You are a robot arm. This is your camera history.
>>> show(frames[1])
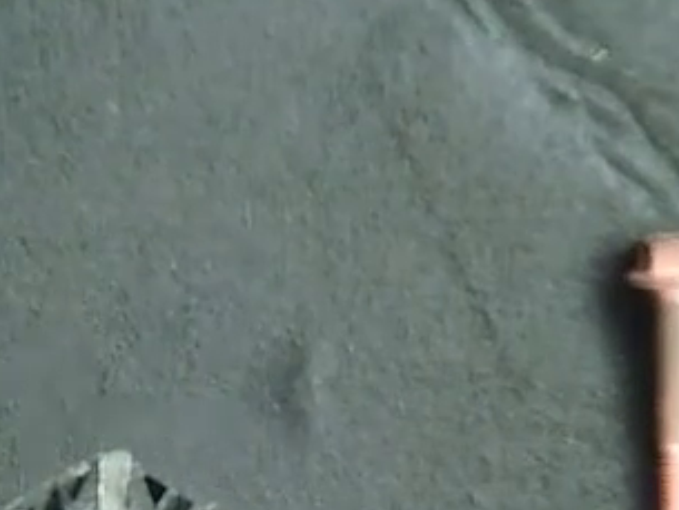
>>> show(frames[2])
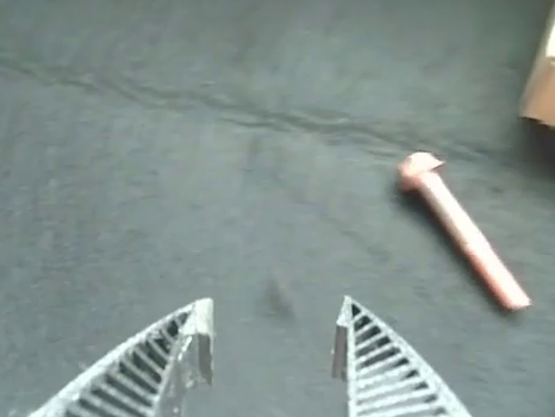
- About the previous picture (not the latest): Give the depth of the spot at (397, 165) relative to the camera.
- The camera is 8.4 inches from the spot at (397, 165).
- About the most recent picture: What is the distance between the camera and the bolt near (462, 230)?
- Somewhere near 9.0 inches.
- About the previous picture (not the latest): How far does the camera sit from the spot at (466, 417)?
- It's 8.5 inches away.
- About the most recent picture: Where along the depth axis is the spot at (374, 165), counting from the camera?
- Roughly 9.4 inches.
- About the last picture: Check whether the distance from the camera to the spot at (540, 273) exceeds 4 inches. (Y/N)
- Y
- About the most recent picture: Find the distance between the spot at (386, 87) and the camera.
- 10.0 inches from the camera.
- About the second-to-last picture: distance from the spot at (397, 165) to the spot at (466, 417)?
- About 2.1 inches, straight-line.
